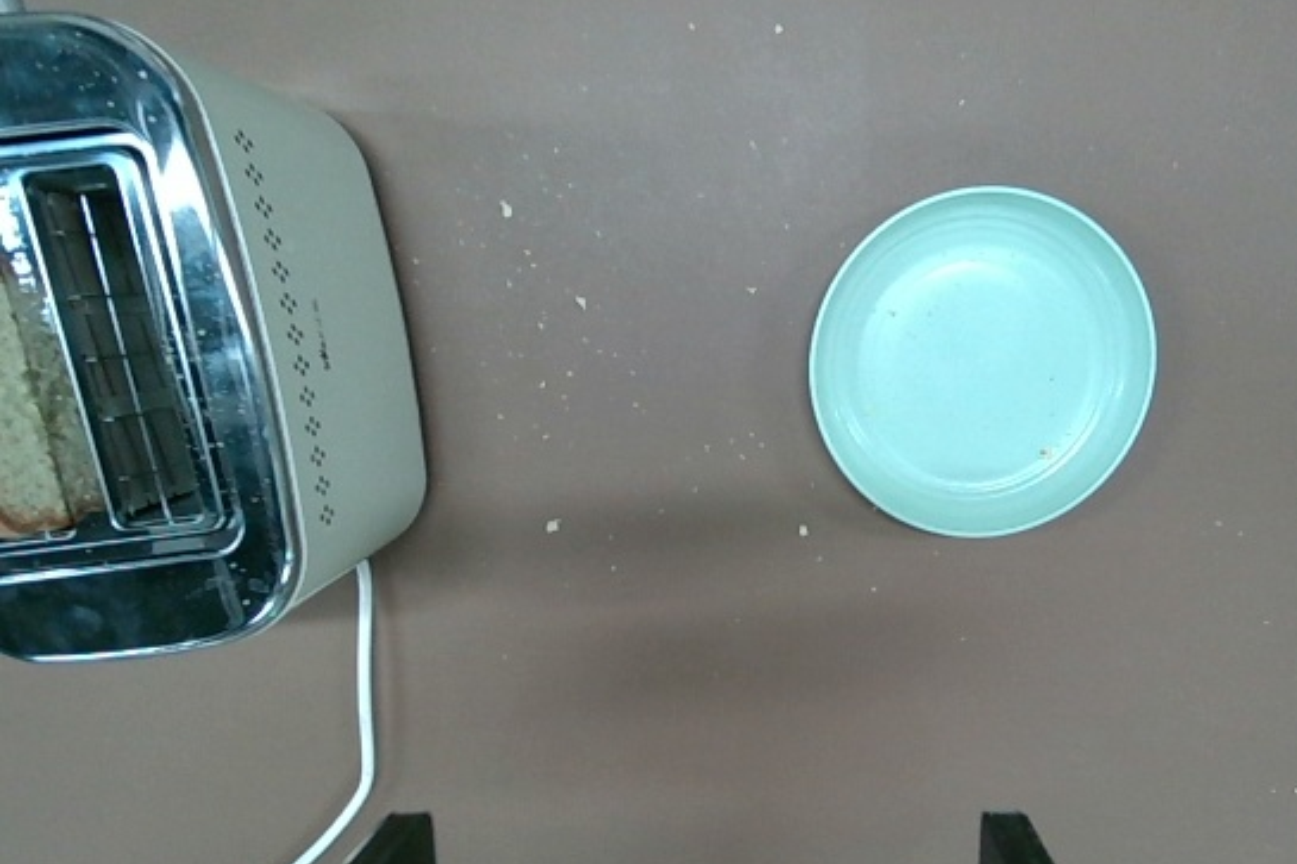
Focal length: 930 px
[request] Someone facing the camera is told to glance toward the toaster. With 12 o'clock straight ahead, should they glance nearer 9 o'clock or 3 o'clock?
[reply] 3 o'clock.
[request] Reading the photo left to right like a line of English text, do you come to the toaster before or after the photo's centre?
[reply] Before.
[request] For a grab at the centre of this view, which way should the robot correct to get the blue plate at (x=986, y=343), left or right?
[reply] Right.
